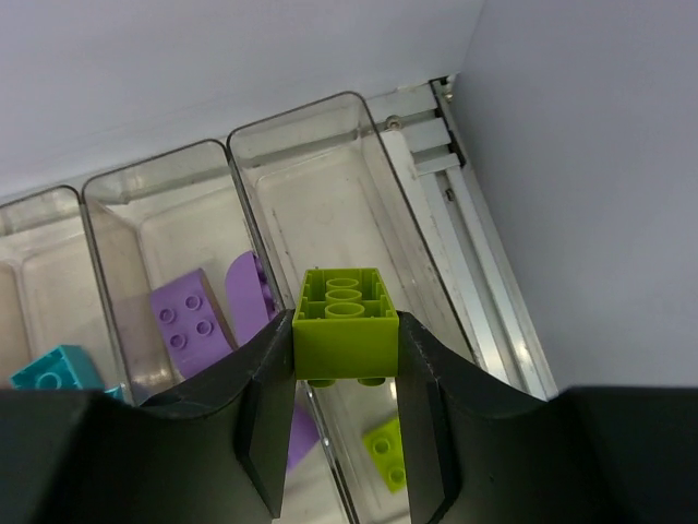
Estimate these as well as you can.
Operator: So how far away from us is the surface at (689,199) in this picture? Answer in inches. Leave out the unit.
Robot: 6.1
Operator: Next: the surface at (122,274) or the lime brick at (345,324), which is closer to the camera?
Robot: lime brick at (345,324)
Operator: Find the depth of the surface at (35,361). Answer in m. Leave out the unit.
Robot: 0.231
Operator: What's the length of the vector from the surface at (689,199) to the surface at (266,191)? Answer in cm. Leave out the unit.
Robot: 21.8
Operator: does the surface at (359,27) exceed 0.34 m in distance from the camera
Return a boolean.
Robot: false
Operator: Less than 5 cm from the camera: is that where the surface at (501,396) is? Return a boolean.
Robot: false
